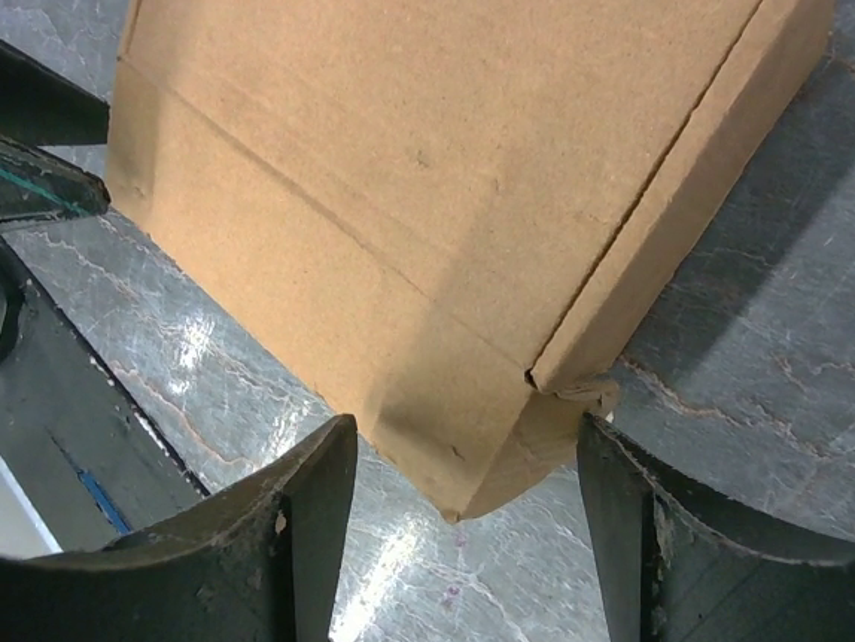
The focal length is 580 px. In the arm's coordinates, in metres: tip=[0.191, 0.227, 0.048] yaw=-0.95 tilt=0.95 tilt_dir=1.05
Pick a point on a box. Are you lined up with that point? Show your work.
Box: pixel (441, 200)
Where the gripper would land, going straight down: (465, 429)
Gap right in the image ≈ 0.004 m
Gap up in the image ≈ 0.054 m
Image right, in the arm's axes = (cos(yaw), sin(yaw)) = (cos(-0.95), sin(-0.95)) = (0.582, -0.813)
Image up, in the arm's axes = (-sin(yaw), cos(yaw)) = (0.813, 0.582)
Move = gap right · image right + gap up · image up = 0.004 · (0.582, -0.813) + 0.054 · (0.813, 0.582) = (0.046, 0.028) m
Goal = tip + move = (0.191, 0.227) + (0.046, 0.028) = (0.237, 0.255) m
Length of the move = √(0.046² + 0.028²) = 0.054 m
Lined up (within 0.02 m)? 0.054 ≥ 0.02, so no
